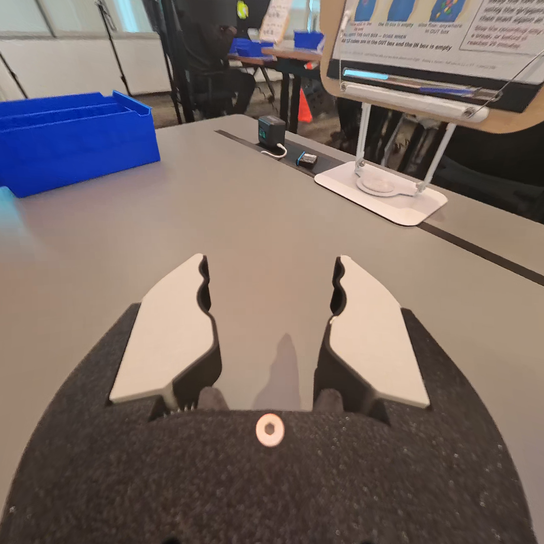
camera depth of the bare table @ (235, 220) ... 38.1 cm
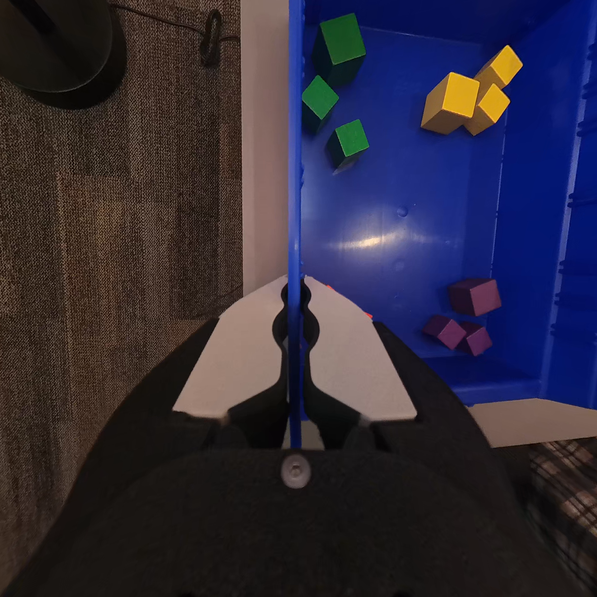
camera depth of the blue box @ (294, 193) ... 10.2 cm
